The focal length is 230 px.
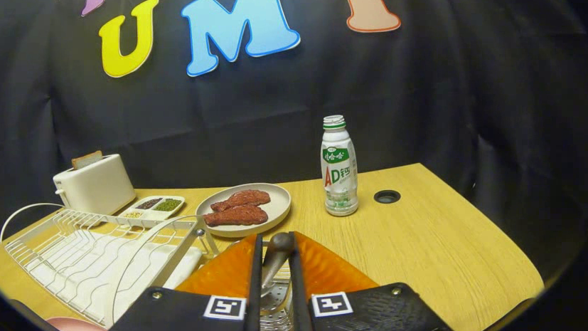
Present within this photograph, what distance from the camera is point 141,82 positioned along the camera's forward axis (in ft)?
1.92

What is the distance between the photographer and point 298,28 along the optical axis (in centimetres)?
48.8

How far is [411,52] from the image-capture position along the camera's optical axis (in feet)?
1.61

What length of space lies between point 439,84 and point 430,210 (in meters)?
0.41

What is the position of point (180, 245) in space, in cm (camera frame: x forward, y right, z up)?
(24.1, -13.1, -11.4)

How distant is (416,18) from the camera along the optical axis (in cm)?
45.0

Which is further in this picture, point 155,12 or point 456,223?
point 155,12

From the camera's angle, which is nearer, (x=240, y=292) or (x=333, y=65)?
(x=240, y=292)

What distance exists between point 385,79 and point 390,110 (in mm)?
93

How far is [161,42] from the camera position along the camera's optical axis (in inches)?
21.30

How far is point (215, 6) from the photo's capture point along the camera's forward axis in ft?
1.61

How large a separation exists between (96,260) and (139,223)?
13.8 cm

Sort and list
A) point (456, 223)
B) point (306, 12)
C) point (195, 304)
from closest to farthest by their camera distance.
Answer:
point (195, 304) → point (456, 223) → point (306, 12)

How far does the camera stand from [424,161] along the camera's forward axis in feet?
1.96

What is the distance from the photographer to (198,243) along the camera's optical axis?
356 millimetres

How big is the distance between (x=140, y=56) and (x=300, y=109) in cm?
56.8

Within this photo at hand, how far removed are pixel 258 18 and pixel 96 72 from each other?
66.4 cm

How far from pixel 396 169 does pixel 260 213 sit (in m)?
0.36

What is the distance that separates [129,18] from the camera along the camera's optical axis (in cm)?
50.5

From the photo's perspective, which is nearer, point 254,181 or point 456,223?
point 456,223

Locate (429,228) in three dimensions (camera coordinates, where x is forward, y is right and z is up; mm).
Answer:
(305, 211, -116)

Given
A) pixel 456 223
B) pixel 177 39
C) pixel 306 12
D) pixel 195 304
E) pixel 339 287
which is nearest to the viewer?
pixel 195 304

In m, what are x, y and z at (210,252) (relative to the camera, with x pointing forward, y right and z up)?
(0.325, -0.127, -0.159)
